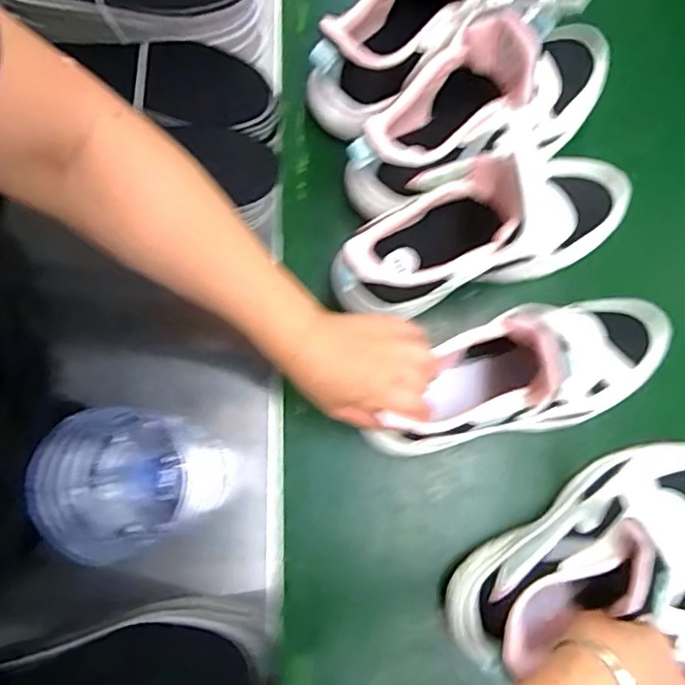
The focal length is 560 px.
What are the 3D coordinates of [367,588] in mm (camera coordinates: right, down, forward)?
(24, 214, 479)

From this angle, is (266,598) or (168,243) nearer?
(168,243)

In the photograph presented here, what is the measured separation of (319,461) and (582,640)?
0.26 m

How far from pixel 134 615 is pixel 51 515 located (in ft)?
0.33

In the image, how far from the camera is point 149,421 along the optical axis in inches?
18.37

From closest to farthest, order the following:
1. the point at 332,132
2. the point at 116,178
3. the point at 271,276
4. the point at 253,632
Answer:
the point at 116,178, the point at 271,276, the point at 253,632, the point at 332,132

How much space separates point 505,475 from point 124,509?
0.32 meters

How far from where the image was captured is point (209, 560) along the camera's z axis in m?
0.45

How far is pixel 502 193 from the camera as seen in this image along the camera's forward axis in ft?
1.44

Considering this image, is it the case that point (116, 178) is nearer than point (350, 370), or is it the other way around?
point (116, 178)

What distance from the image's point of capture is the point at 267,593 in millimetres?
437

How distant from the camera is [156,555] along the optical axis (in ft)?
1.47

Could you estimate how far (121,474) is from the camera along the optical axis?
0.46 meters

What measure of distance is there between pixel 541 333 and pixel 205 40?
37.1cm

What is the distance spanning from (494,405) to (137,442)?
287 millimetres

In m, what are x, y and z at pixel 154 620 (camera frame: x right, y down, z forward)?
(-0.136, 0.204, 0.413)

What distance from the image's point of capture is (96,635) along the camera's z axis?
40.4 centimetres

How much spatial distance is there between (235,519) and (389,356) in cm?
19.9

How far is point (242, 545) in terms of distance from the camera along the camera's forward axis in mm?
459

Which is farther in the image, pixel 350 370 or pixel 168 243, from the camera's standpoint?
pixel 350 370

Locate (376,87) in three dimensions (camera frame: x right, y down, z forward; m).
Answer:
(0.032, -0.225, 0.501)

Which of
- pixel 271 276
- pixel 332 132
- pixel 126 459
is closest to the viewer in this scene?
pixel 271 276

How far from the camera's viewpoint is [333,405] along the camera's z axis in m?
0.40
